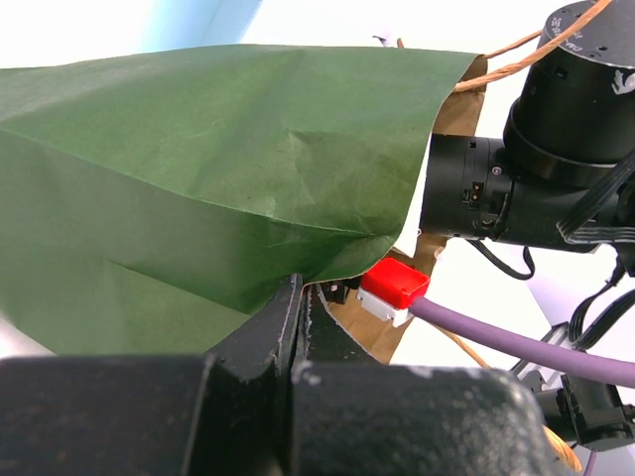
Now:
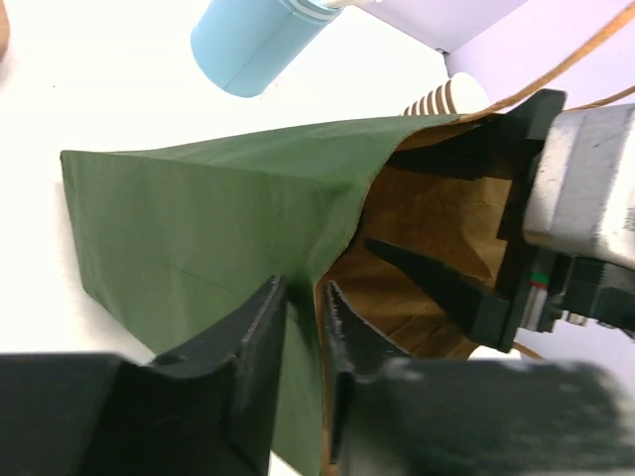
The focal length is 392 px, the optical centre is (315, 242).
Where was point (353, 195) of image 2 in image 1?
moved
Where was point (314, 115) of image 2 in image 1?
hidden
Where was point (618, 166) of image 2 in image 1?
out of view
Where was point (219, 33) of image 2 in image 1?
[157, 31]
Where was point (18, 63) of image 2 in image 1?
out of view
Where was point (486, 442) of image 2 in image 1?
on the gripper
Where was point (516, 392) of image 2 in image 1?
on the gripper
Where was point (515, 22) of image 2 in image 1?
out of view
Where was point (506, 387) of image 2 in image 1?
on the gripper
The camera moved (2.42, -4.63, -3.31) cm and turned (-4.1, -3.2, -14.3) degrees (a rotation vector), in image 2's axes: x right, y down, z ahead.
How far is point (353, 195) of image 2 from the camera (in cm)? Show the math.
In image 1: it moved, so can't triangulate
Estimated depth ≈ 11.5 cm
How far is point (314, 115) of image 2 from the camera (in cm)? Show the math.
In image 1: hidden, so can't triangulate
Estimated depth ≈ 53.9 cm
